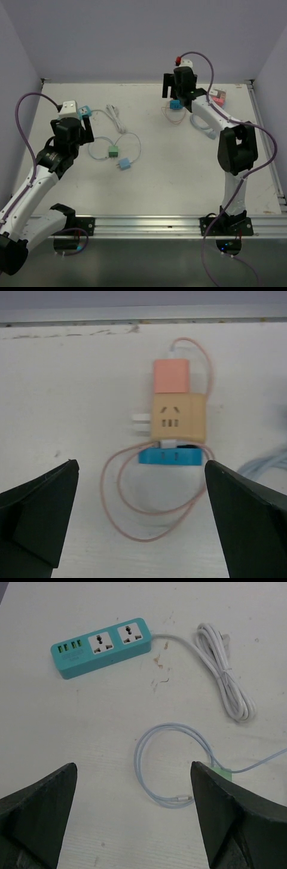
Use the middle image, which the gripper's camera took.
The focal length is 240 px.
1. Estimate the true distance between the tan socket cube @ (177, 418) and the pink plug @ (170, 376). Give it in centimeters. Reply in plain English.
~5.0cm
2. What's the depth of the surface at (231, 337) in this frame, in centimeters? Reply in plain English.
The surface at (231, 337) sits about 31.6cm away.
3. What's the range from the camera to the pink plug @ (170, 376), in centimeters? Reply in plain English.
The pink plug @ (170, 376) sits about 25.7cm away.
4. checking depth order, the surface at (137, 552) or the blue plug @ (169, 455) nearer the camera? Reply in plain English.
The blue plug @ (169, 455), it seems.
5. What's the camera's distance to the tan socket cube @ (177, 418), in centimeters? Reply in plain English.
Around 23.9cm.
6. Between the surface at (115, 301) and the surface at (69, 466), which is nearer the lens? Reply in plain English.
It's the surface at (69, 466).
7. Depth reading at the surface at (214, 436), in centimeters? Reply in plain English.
It's 29.8cm away.
